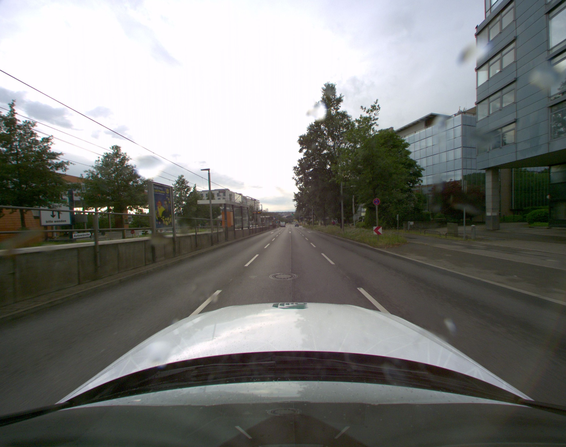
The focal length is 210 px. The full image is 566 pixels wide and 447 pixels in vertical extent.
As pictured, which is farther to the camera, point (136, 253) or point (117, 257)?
point (136, 253)

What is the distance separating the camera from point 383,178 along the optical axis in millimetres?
15557

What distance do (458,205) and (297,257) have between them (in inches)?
1441

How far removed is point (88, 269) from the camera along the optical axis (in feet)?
18.2

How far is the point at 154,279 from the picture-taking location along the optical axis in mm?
6155

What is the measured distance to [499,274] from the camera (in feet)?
19.2

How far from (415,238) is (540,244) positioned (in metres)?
6.24

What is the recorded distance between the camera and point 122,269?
6721 mm

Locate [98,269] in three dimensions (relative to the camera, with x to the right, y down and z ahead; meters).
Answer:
(-5.17, 1.27, 5.81)

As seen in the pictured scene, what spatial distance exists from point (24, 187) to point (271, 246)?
2454 centimetres

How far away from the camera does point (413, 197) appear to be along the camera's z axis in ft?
86.6

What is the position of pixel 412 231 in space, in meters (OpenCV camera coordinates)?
(13.22, 0.97, 22.27)

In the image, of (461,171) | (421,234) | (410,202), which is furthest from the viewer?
(461,171)

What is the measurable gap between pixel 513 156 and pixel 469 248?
1442 centimetres

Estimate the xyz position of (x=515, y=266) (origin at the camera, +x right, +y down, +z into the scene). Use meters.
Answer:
(7.32, 1.41, 6.78)

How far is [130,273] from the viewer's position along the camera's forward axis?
21.3ft

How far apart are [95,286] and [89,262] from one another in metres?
0.83

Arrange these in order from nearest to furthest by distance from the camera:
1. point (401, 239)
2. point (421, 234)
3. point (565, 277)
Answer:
point (565, 277) < point (401, 239) < point (421, 234)

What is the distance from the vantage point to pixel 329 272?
21.8 ft

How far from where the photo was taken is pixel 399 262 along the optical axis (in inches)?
308

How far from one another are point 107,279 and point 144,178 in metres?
32.9

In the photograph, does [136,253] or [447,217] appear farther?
[447,217]
